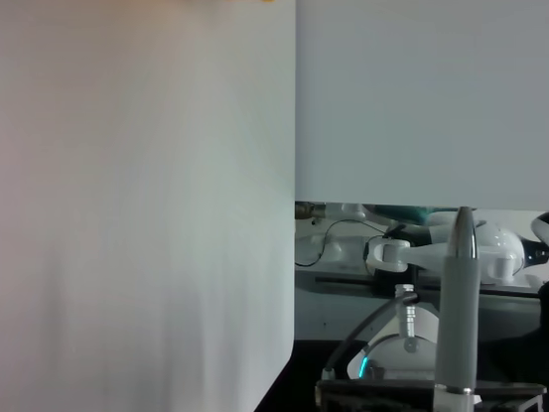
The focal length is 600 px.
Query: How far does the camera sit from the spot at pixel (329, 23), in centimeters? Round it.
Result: Around 75 centimeters.
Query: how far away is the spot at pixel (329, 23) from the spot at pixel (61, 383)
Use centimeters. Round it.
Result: I'd say 57 centimeters.
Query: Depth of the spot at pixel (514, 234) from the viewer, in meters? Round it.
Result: It's roughly 2.01 meters from the lens.
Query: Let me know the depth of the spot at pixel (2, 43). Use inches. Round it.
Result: Looks like 10 inches.
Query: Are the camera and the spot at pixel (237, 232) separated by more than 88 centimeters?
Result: Nope.
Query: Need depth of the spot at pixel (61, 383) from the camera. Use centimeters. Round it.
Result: The depth is 31 centimeters.
